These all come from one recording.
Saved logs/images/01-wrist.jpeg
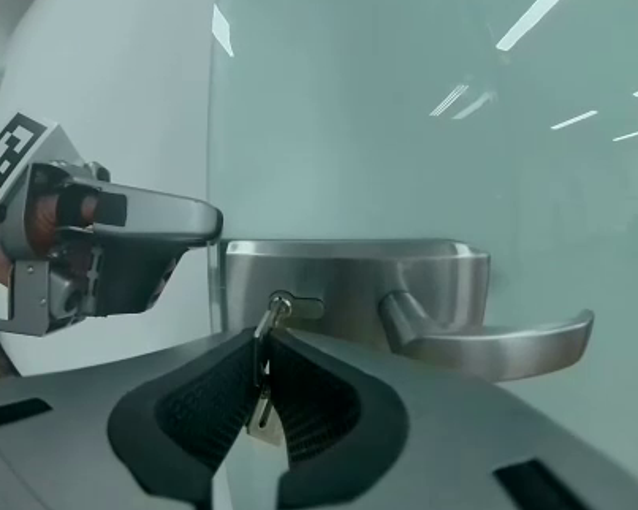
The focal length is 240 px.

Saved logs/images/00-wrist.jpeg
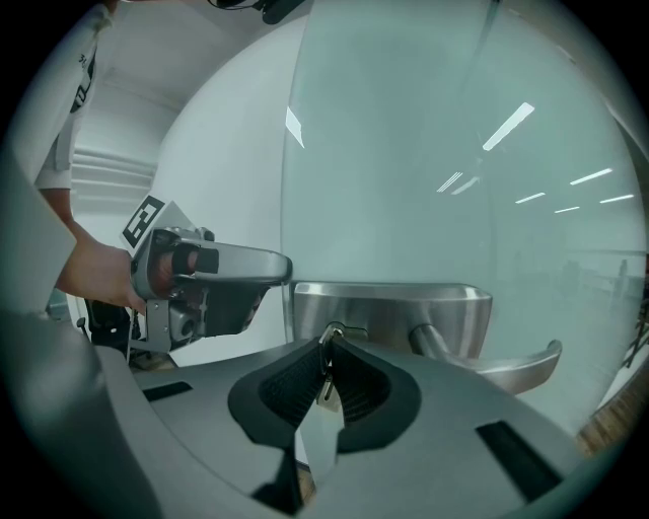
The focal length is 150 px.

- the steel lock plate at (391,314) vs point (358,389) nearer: point (358,389)
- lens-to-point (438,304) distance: 4.0 inches
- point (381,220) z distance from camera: 5.1 inches
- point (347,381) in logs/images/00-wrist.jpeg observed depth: 3.2 inches
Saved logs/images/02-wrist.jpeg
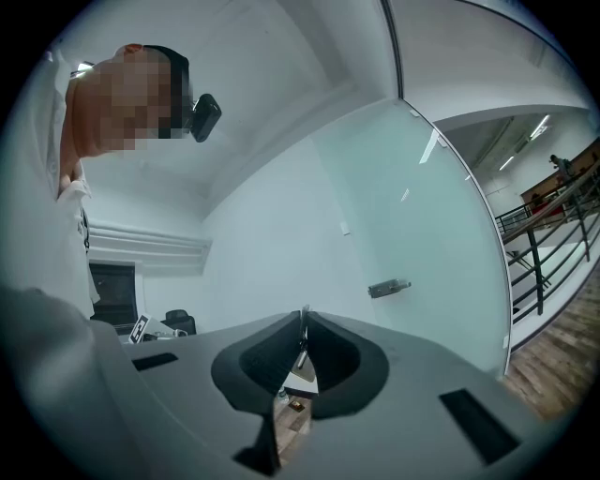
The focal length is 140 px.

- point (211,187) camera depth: 93.5 inches
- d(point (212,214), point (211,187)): 33.0 inches
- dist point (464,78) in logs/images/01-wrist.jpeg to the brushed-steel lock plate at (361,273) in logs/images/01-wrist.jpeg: 6.5 inches
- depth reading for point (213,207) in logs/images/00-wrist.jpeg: 8.5 inches
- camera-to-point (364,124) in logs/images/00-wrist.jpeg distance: 5.1 inches
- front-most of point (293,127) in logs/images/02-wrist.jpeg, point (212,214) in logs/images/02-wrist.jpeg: point (293,127) in logs/images/02-wrist.jpeg
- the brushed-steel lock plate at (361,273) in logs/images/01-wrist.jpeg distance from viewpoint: 6.1 inches
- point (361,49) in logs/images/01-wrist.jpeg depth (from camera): 5.7 inches
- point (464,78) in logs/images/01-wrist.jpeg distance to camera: 5.7 inches
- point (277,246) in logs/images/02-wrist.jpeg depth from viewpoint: 46.3 inches
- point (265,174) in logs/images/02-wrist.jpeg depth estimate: 56.2 inches
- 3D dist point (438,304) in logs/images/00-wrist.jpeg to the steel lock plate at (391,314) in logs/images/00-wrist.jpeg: 1.6 inches
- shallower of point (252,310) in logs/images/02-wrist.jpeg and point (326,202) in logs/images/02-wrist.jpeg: point (326,202) in logs/images/02-wrist.jpeg
